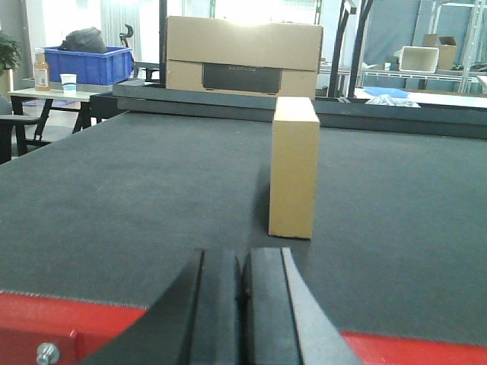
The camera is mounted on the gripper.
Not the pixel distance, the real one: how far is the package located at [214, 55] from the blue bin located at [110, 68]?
Around 3.1 feet

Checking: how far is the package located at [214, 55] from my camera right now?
Around 3.7 feet

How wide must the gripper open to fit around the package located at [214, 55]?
Around 0.6 feet

